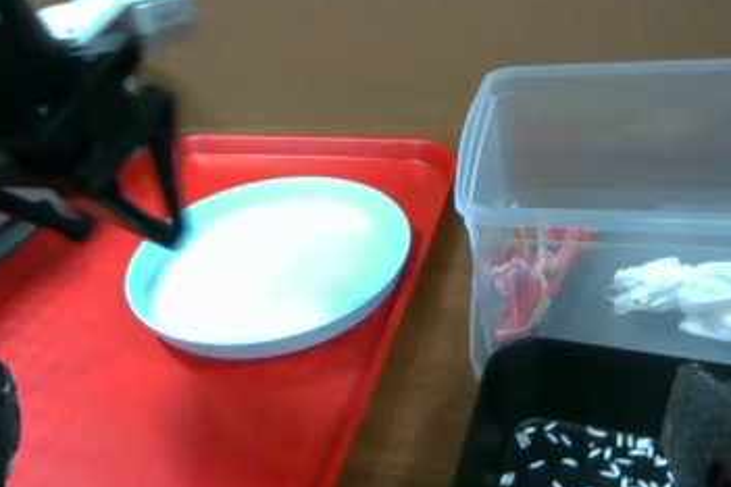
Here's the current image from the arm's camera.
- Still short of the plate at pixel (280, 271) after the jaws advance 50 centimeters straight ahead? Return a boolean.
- false
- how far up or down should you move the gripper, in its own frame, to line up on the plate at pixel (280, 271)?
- down: 18.8 centimeters
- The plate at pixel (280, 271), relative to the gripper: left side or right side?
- left
